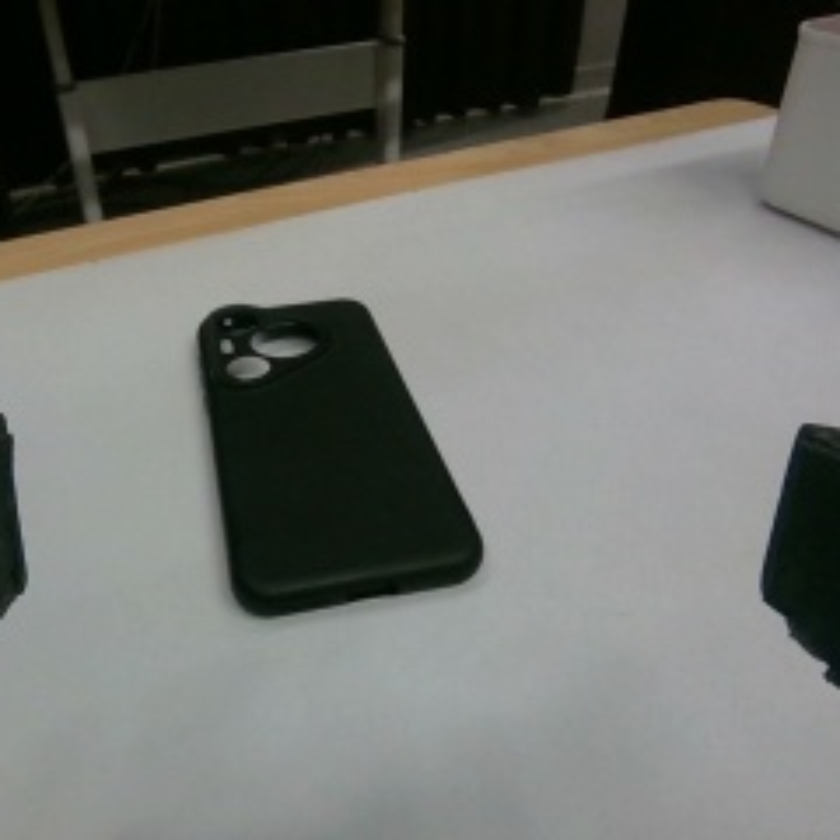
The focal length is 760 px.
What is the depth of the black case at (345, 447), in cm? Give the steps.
Real span ≈ 7.5 cm
Edge pixels: (218, 465), (430, 436)
Apparent span = sqrt((430 - 218)^2 + (465 - 436)^2) = 214 px
Distance from the camera = focal length * real span / apparent span = 760 * 7.5 / 214 = 26.6 cm
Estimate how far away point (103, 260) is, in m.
0.406
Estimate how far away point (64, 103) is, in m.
1.546
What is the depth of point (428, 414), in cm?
29.6
